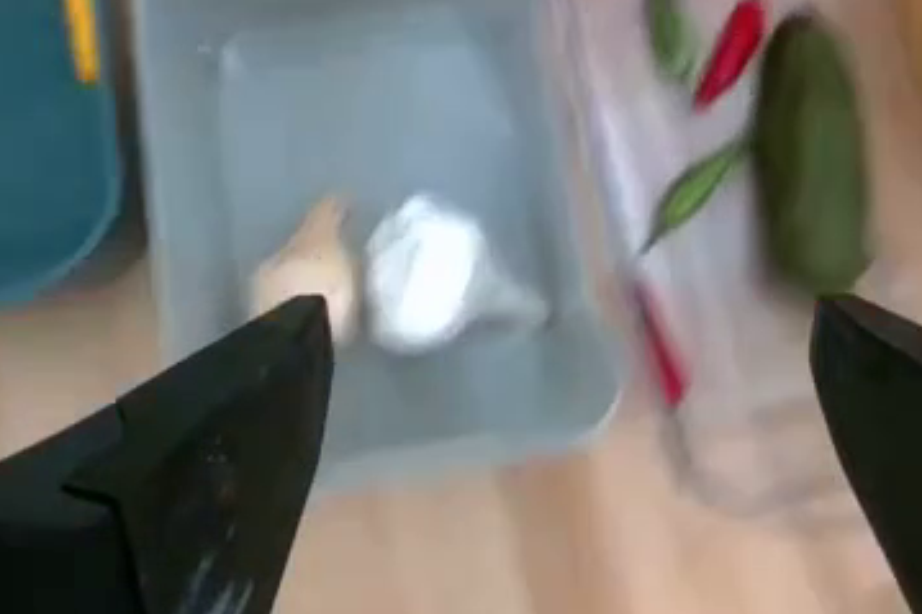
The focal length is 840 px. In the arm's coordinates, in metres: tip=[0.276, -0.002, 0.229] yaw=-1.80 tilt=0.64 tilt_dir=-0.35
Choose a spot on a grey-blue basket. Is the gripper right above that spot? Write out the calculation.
Grey-blue basket: at (260, 32)
Spot straight below the gripper: (472, 397)
Error right in the picture ≈ -0.091 m
Error up in the picture ≈ 0.149 m
Picture right, in the arm's axes = (cos(yaw), sin(yaw)) = (cos(-1.80), sin(-1.80)) = (-0.227, -0.974)
Picture up, in the arm's axes = (-sin(yaw), cos(yaw)) = (0.974, -0.227)
Move = error right × picture right + error up × picture up = -0.091 × (-0.227, -0.974) + 0.149 × (0.974, -0.227) = (0.166, 0.055) m
Target = tip + move = (0.276, -0.002) + (0.166, 0.055) = (0.442, 0.053) m
Length of the move = √(0.166² + 0.055²) = 0.175 m
Lined up (within 0.02 m)? 0.175 ≥ 0.02, so no
